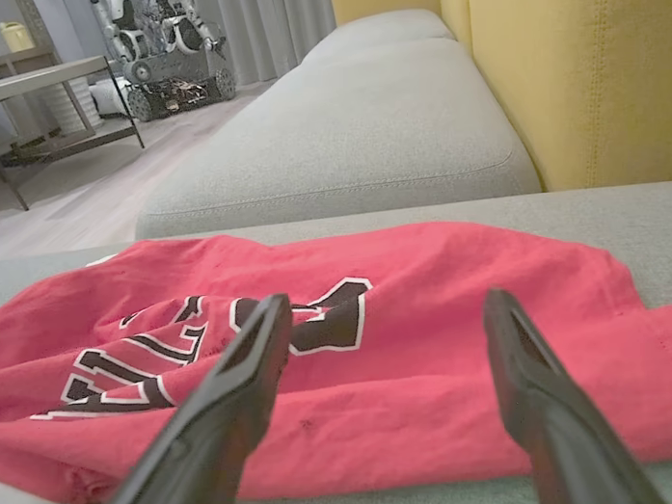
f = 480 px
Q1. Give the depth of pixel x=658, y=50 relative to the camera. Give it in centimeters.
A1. 41.9

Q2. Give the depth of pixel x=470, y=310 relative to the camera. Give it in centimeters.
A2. 23.2

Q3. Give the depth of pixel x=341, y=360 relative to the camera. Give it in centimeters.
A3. 22.3

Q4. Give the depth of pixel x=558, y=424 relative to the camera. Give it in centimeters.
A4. 7.1

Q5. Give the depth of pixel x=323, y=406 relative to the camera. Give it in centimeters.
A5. 18.9

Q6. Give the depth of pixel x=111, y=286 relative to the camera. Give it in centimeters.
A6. 32.0

